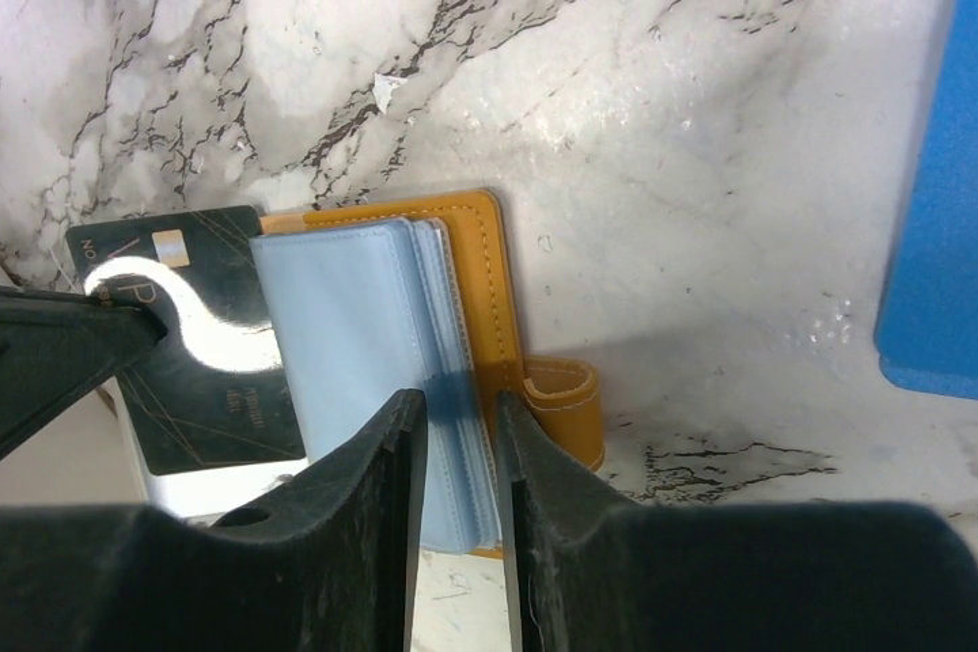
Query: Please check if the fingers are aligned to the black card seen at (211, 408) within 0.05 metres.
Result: No
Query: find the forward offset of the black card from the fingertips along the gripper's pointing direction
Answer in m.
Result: 0.018
